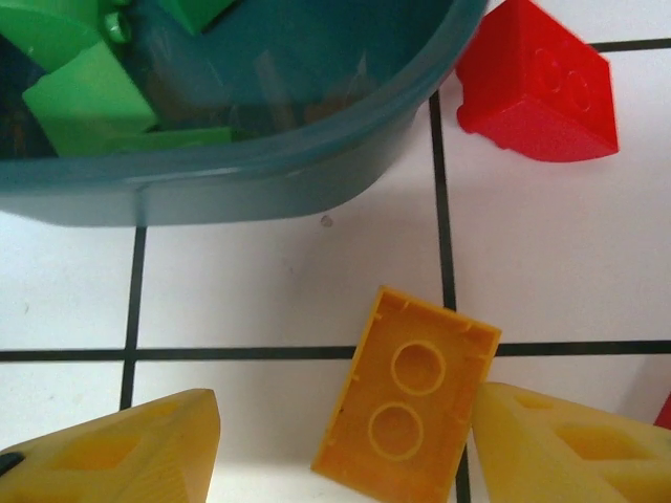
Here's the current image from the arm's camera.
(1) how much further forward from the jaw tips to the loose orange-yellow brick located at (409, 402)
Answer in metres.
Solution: approx. 0.018 metres
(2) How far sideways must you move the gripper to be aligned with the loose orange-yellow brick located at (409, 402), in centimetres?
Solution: 1.9 centimetres to the right
